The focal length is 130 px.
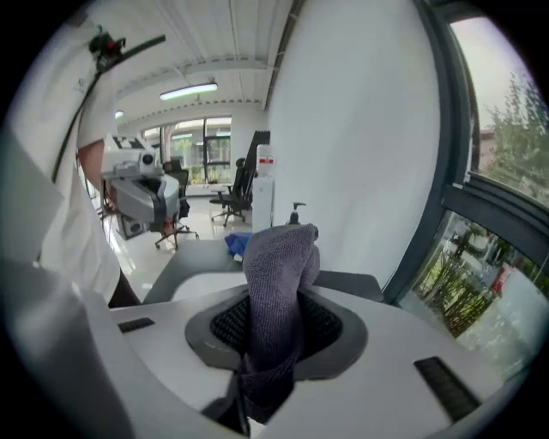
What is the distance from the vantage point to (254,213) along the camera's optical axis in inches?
75.64

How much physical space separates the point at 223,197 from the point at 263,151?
1071 millimetres

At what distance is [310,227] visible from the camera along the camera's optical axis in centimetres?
10.6

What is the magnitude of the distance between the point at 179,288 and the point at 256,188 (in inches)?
64.32

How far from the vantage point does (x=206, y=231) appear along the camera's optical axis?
2.080 m

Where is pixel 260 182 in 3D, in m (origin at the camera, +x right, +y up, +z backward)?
(-0.225, 0.550, -1.760)

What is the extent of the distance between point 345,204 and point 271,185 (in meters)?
1.504

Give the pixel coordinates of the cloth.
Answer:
(280, 287)

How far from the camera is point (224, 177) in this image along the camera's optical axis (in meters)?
3.969

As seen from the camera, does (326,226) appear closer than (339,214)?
No

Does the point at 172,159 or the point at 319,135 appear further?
the point at 172,159

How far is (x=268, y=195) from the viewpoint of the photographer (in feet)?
6.010

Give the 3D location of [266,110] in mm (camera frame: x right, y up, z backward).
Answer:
(-289, 3193, -3036)

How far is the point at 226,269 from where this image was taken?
379mm

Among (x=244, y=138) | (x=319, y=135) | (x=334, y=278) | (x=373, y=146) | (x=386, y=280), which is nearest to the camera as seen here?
(x=334, y=278)

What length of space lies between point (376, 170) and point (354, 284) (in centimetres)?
27.9

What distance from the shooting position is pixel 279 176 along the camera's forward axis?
4.722 ft

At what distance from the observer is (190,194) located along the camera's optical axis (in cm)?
369.0
